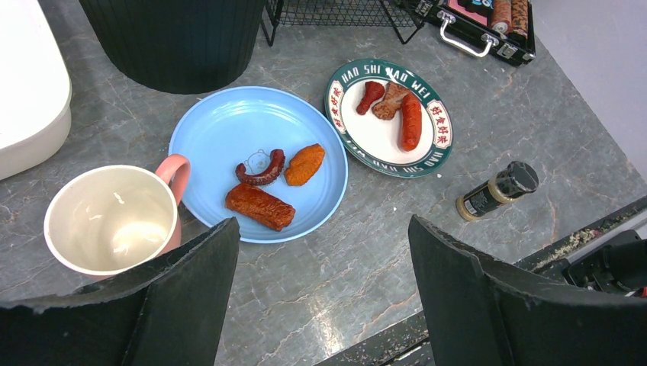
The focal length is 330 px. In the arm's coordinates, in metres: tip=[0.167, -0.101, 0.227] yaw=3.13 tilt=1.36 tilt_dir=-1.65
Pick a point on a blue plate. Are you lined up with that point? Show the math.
Blue plate: pixel (229, 130)
Spot straight below the gripper: (264, 295)
Error right in the picture ≈ -0.059 m
Error up in the picture ≈ 0.186 m
Picture right, in the arm's axes = (cos(yaw), sin(yaw)) = (cos(3.13), sin(3.13)) = (-1.000, 0.012)
Picture up, in the arm's axes = (-sin(yaw), cos(yaw)) = (-0.012, -1.000)
Move = error right × picture right + error up × picture up = -0.059 × (-1.000, 0.012) + 0.186 × (-0.012, -1.000) = (0.057, -0.187) m
Target = tip + move = (0.167, -0.101) + (0.057, -0.187) = (0.224, -0.288) m
Distance to move = √(0.057² + (-0.187)²) = 0.195 m
Lined up (within 0.02 m)? 0.195 ≥ 0.02, so no
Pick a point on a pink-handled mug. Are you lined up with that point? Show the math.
Pink-handled mug: pixel (114, 217)
Spot straight below the gripper: (264, 295)
Error right in the picture ≈ -0.141 m
Error up in the picture ≈ 0.054 m
Picture right, in the arm's axes = (cos(yaw), sin(yaw)) = (cos(3.13), sin(3.13)) = (-1.000, 0.012)
Picture up, in the arm's axes = (-sin(yaw), cos(yaw)) = (-0.012, -1.000)
Move = error right × picture right + error up × picture up = -0.141 × (-1.000, 0.012) + 0.054 × (-0.012, -1.000) = (0.140, -0.056) m
Target = tip + move = (0.167, -0.101) + (0.140, -0.056) = (0.307, -0.157) m
Distance to move = √(0.140² + (-0.056)²) = 0.151 m
Lined up (within 0.02 m)? 0.151 ≥ 0.02, so no
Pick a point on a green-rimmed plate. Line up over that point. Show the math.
Green-rimmed plate: pixel (374, 139)
Spot straight below the gripper: (264, 295)
Error right in the picture ≈ 0.133 m
Error up in the picture ≈ 0.214 m
Picture right, in the arm's axes = (cos(yaw), sin(yaw)) = (cos(3.13), sin(3.13)) = (-1.000, 0.012)
Picture up, in the arm's axes = (-sin(yaw), cos(yaw)) = (-0.012, -1.000)
Move = error right × picture right + error up × picture up = 0.133 × (-1.000, 0.012) + 0.214 × (-0.012, -1.000) = (-0.136, -0.212) m
Target = tip + move = (0.167, -0.101) + (-0.136, -0.212) = (0.031, -0.313) m
Distance to move = √((-0.136)² + (-0.212)²) = 0.252 m
Lined up already (within 0.02 m)? 0.252 ≥ 0.02, so no
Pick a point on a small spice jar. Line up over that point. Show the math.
Small spice jar: pixel (496, 191)
Spot straight below the gripper: (264, 295)
Error right in the picture ≈ 0.257 m
Error up in the picture ≈ 0.120 m
Picture right, in the arm's axes = (cos(yaw), sin(yaw)) = (cos(3.13), sin(3.13)) = (-1.000, 0.012)
Picture up, in the arm's axes = (-sin(yaw), cos(yaw)) = (-0.012, -1.000)
Move = error right × picture right + error up × picture up = 0.257 × (-1.000, 0.012) + 0.120 × (-0.012, -1.000) = (-0.258, -0.117) m
Target = tip + move = (0.167, -0.101) + (-0.258, -0.117) = (-0.091, -0.218) m
Distance to move = √((-0.258)² + (-0.117)²) = 0.283 m
Lined up already (within 0.02 m)? 0.283 ≥ 0.02, so no
